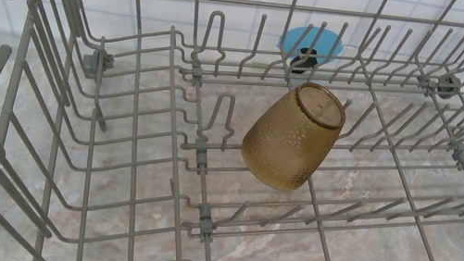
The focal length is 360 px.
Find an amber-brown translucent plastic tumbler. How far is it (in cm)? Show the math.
Pixel: (290, 140)
Edges: (258, 178), (331, 92)
Apparent span = √((331 - 258)² + (178 - 92)²) = 113 px
Real span ≈ 10.0 cm
Distance from the camera = focal length × real span / apparent span = 360 × 10.0 / 113 = 31.9 cm
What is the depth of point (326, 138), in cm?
30.5
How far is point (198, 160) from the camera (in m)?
0.364
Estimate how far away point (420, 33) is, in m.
0.484
